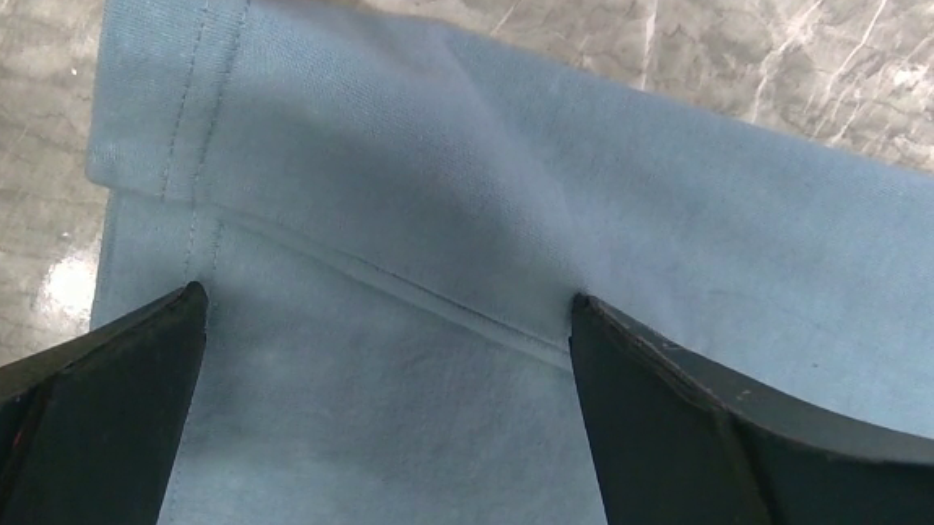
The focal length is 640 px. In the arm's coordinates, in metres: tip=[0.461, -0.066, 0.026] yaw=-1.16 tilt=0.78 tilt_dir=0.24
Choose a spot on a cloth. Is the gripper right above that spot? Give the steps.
Cloth: at (393, 194)
Where the gripper would land: (383, 299)
Offset right in the picture ≈ 0.002 m
Offset up in the picture ≈ 0.027 m
Picture right, in the arm's axes = (cos(yaw), sin(yaw)) = (cos(-1.16), sin(-1.16)) = (0.399, -0.917)
Picture up, in the arm's axes = (-sin(yaw), cos(yaw)) = (0.917, 0.399)
Move = offset right · picture right + offset up · picture up = 0.002 · (0.399, -0.917) + 0.027 · (0.917, 0.399) = (0.026, 0.009) m
Goal = tip + move = (0.461, -0.066) + (0.026, 0.009) = (0.487, -0.057) m
Distance to move = √(0.026² + 0.009²) = 0.028 m
Lined up (within 0.02 m)? 0.028 ≥ 0.02, so no
